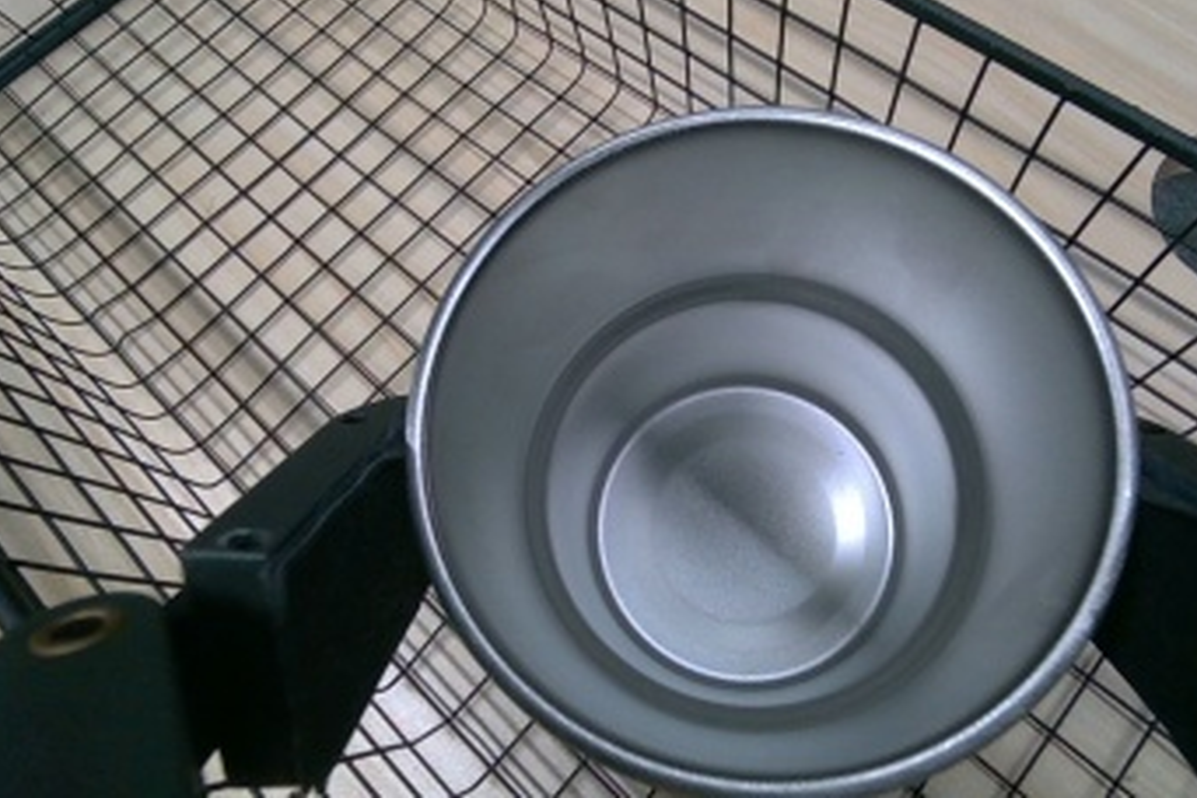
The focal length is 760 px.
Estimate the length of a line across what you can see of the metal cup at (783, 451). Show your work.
Actual size ≈ 6.7 cm
Edge pixels: (414, 451), (1132, 451)
Size in pixels = 1132 - 414 = 718 px
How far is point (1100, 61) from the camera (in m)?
0.202
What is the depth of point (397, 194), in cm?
20.5
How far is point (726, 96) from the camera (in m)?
0.207
